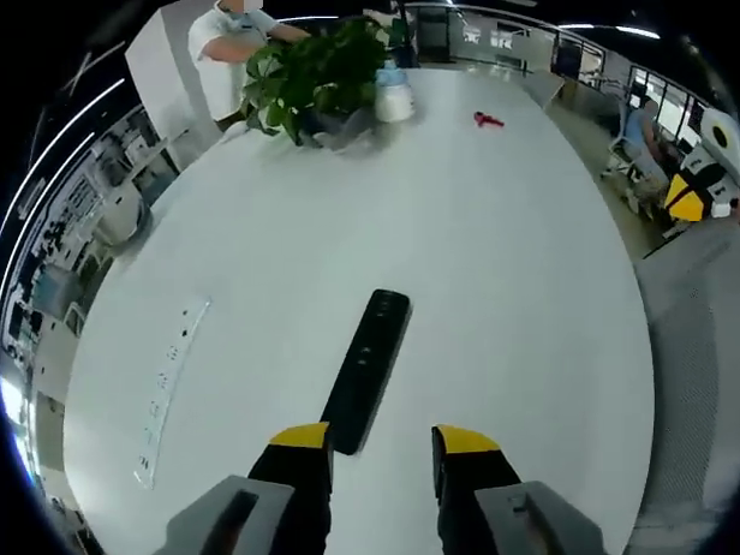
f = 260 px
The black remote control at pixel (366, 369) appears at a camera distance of 20.4 cm.
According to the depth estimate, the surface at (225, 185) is 47.6 cm from the camera.
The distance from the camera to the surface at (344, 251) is 29.4 cm.
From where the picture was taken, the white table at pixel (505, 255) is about 25.8 cm away.
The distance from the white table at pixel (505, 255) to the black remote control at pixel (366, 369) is 19.5 cm.
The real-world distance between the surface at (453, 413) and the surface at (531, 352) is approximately 9.4 cm.
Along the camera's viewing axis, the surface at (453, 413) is 17.8 cm out.
